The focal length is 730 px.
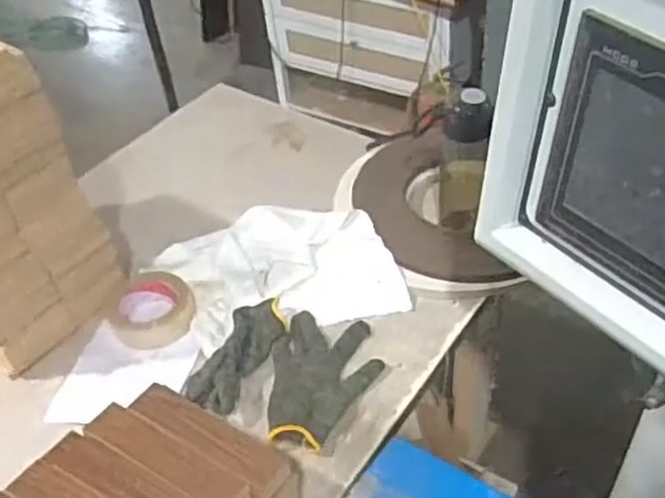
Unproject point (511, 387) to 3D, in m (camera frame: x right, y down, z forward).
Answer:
(0.448, 0.347, 1.773)

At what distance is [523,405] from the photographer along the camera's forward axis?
175.2 cm

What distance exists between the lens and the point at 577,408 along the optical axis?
161.0cm

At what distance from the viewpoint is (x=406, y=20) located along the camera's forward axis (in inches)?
89.79

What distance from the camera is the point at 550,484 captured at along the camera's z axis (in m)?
1.686

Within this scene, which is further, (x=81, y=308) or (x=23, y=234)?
(x=81, y=308)

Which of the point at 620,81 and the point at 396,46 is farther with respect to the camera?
the point at 396,46

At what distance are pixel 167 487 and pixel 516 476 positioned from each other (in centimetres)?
129.1

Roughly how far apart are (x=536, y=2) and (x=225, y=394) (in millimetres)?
585

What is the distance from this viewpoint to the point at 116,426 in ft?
2.456

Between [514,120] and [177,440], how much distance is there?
16.93 inches

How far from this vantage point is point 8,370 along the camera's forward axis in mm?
1013

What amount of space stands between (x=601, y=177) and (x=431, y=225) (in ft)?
1.898

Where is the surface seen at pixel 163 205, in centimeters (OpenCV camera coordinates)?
(-26.0, -6.5, 124.2)

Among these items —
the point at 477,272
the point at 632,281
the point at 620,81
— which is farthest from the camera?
the point at 477,272

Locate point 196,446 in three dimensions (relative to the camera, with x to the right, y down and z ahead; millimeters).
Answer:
(-125, 187, 709)

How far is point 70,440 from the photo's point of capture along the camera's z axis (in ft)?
2.457

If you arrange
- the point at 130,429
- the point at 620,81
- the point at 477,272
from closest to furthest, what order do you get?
the point at 620,81, the point at 130,429, the point at 477,272

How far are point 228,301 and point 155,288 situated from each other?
96 millimetres

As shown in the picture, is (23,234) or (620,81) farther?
(23,234)

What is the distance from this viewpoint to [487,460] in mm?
1835

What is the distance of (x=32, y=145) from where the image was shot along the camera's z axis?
2.942 feet

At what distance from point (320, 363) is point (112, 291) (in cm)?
30.7
